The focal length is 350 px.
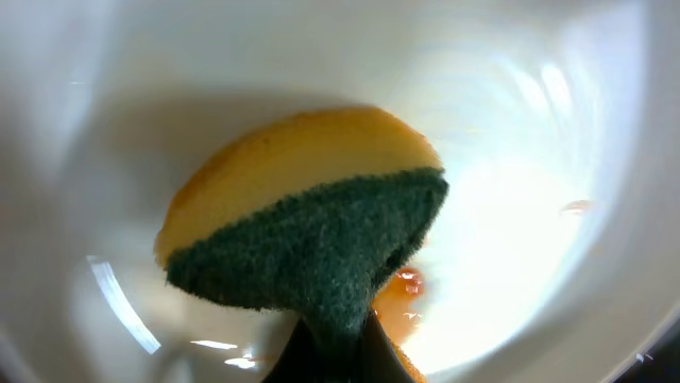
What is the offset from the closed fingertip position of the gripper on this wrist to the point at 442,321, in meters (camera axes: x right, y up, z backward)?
(0.035, -0.010, -0.020)

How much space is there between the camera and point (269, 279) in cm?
6.8

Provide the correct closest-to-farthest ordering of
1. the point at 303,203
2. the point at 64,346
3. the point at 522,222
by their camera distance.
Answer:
the point at 303,203 → the point at 64,346 → the point at 522,222

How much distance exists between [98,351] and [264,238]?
64mm

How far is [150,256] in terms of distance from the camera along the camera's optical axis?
0.084 metres

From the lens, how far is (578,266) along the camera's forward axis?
0.124m

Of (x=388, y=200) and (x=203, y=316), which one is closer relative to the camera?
(x=388, y=200)

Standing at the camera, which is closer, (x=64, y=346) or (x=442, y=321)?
(x=64, y=346)

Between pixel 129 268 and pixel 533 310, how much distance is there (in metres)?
0.132

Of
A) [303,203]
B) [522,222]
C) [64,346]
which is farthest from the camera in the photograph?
[522,222]

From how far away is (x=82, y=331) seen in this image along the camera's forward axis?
8.6cm

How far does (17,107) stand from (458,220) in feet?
0.349

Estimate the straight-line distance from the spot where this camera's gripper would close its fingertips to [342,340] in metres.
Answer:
0.025

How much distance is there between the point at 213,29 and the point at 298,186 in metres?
0.036

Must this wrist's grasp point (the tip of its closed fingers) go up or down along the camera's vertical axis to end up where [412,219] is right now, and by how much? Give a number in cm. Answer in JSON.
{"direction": "up", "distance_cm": 2.8}

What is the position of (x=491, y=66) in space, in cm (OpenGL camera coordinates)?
(3.8, 3.1, -8.6)

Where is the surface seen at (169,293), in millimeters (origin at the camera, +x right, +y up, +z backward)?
(-45, -27, -90)

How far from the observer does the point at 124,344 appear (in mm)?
91

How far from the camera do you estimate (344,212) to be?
65mm

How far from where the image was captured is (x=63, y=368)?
9.0 centimetres

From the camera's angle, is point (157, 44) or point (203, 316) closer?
point (157, 44)

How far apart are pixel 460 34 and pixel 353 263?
0.059 meters

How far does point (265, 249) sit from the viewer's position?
6.6 centimetres

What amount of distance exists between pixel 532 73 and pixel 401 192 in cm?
5.4

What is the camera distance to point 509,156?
0.097 m

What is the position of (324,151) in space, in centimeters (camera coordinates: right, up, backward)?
(-0.4, 0.8, -7.2)

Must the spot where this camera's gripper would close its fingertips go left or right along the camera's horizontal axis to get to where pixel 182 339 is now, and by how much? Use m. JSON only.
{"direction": "left", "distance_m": 0.044}
